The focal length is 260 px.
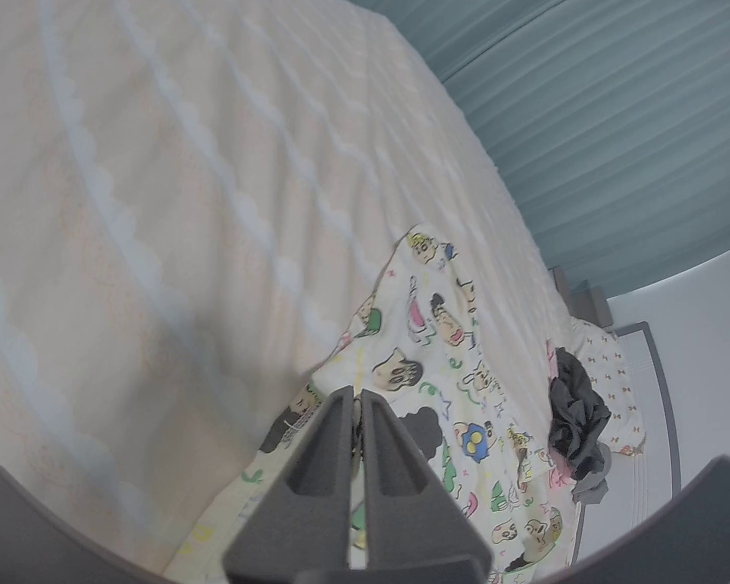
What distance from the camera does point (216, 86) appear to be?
6.18 inches

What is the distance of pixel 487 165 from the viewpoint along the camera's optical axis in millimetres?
822

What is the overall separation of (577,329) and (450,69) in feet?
4.591

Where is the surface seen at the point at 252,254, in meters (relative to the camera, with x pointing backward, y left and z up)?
(-0.155, 0.070, 0.023)

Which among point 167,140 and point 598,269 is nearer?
point 167,140

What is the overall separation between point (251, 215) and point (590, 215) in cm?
167.0

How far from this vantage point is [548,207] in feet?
3.991

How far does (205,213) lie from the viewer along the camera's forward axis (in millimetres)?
138

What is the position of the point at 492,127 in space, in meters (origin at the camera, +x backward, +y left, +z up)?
(-1.064, -0.636, 0.789)

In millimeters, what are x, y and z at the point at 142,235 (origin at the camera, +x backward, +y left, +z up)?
(-110, 117, 26)

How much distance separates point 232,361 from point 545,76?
4.846 ft

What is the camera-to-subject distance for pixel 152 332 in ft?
0.348

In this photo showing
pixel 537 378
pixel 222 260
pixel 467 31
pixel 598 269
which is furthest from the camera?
pixel 598 269

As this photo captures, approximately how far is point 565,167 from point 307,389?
1516mm

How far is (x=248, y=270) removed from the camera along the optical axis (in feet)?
0.496

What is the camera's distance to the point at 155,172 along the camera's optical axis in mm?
118

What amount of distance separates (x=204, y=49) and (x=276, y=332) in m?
0.258

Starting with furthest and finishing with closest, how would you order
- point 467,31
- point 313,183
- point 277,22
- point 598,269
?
1. point 598,269
2. point 467,31
3. point 277,22
4. point 313,183

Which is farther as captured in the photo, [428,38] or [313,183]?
[428,38]

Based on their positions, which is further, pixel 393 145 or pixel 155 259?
pixel 393 145

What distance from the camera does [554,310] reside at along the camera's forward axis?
36.33 inches

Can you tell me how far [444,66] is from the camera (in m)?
0.932

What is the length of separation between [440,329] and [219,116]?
0.930ft
